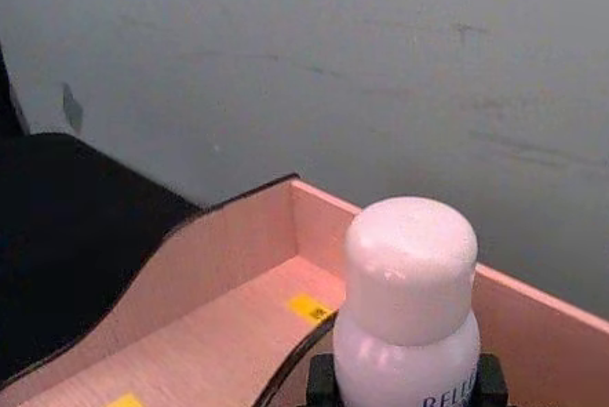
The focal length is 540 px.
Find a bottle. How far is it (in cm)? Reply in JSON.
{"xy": [405, 327], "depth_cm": 12.8}
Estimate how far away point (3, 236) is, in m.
0.538
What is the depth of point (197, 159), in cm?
56.3
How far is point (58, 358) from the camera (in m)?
0.257
